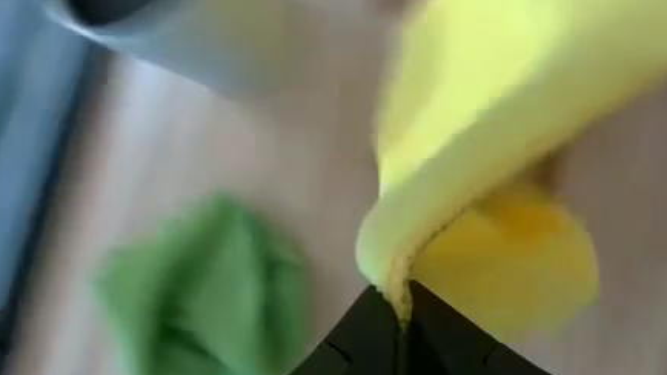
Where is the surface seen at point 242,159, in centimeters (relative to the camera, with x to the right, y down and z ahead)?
(-7.4, -2.3, 41.3)

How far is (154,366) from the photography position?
1.098ft

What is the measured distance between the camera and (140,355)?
331 millimetres

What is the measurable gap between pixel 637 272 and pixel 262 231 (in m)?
0.256

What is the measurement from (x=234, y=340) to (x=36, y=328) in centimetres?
23.8

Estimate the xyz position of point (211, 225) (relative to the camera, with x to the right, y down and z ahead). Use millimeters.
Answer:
(-88, 27, 362)

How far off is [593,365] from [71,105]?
1.569 ft

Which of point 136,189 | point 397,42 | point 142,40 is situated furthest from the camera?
point 136,189

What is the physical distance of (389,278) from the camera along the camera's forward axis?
0.103m

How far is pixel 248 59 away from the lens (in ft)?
1.210

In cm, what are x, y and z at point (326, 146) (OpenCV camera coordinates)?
(-0.5, -3.1, 39.0)

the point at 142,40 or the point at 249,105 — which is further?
the point at 249,105

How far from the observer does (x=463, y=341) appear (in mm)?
73

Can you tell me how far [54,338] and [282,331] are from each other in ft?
0.764

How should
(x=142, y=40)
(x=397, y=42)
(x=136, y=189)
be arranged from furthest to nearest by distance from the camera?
(x=136, y=189), (x=397, y=42), (x=142, y=40)

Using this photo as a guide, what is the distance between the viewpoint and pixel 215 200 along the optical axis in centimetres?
37.3

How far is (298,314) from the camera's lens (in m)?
0.352

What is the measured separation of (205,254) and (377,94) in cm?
17.4

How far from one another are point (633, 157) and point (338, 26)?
23.8 centimetres

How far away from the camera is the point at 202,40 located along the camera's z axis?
32.2 centimetres

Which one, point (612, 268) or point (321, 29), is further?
point (321, 29)

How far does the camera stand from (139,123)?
45.4cm
